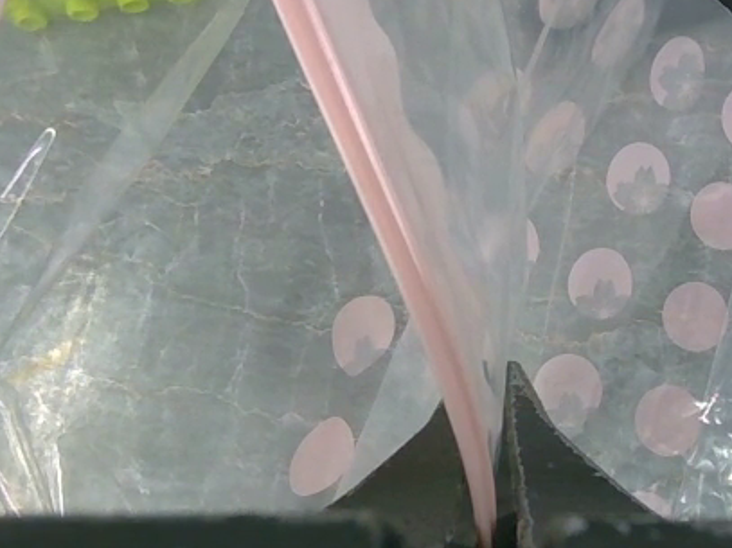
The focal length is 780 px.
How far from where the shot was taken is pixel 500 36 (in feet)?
0.896

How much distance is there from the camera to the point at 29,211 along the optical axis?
0.273 m

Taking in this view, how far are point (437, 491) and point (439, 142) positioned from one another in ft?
0.652

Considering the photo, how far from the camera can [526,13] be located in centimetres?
27.3

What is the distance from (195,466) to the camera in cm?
26.6

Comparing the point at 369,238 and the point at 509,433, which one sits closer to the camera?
the point at 509,433

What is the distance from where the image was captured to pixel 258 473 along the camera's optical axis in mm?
266

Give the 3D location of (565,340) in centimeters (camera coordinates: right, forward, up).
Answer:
(7.1, 26.9, -2.4)

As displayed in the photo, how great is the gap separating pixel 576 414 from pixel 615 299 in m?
0.044

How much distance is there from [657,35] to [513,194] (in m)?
0.084

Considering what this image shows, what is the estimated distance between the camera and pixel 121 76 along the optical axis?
0.278 meters

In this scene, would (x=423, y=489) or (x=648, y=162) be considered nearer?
(x=423, y=489)

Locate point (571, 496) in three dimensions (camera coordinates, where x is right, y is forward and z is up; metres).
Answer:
(0.022, 0.081, -0.024)

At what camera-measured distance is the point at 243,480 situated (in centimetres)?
26.6

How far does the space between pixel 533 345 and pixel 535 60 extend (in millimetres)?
102

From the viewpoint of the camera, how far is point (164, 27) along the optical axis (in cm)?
28.0

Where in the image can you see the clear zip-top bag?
(101, 304)

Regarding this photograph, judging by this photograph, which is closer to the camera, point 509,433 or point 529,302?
point 509,433
